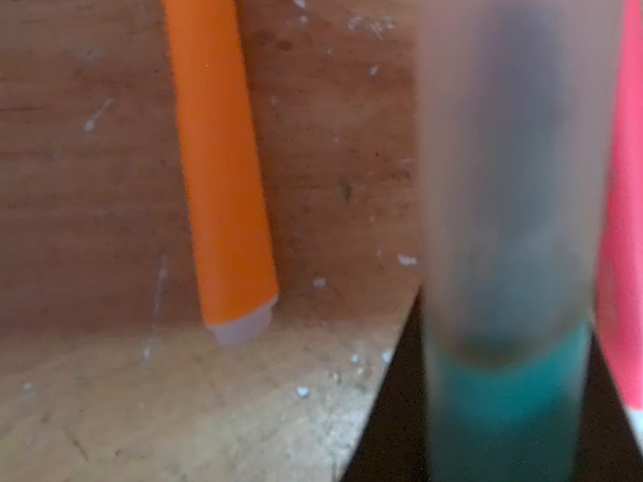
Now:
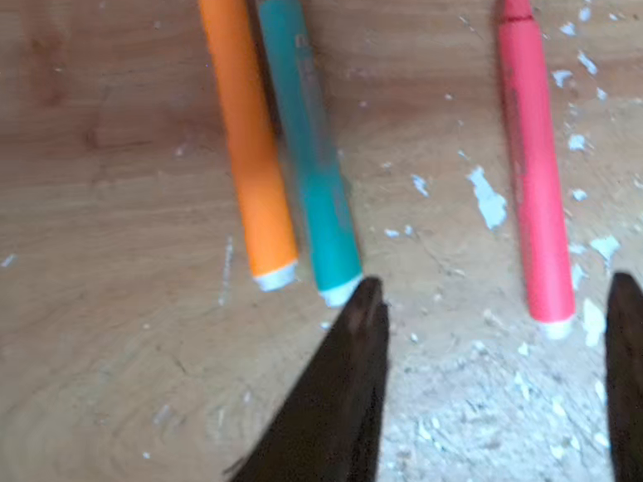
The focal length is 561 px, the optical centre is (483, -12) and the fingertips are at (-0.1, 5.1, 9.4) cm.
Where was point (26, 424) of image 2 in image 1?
out of view
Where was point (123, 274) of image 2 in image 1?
out of view
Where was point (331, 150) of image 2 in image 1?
[323, 136]
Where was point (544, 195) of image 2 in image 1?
[638, 220]
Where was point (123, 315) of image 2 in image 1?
out of view
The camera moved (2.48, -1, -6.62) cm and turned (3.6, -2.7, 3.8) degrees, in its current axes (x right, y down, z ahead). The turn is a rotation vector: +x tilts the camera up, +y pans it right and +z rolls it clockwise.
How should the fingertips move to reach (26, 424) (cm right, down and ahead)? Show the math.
In image 1: out of view, so can't triangulate
Estimated depth ≈ 18.4 cm
Right of the camera ≈ -15.1 cm
Down from the camera ≈ 13.4 cm
From the fingertips = (right, down, depth) - fingertips = (-15.1, 13.4, 18.4) - (-0.1, 5.1, 9.4) = (-15.0, 8.3, 9.0) cm
Between the fingers? no
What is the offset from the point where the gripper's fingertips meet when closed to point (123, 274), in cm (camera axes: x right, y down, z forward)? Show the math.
In image 1: out of view, so can't triangulate
Estimated depth ≈ 19.3 cm
Right of the camera ≈ -12.5 cm
Down from the camera ≈ 9.2 cm
From the fingertips = (right, down, depth) - fingertips = (-12.5, 9.2, 19.3) - (-0.1, 5.1, 9.4) = (-12.4, 4.1, 9.9) cm
Between the fingers? no
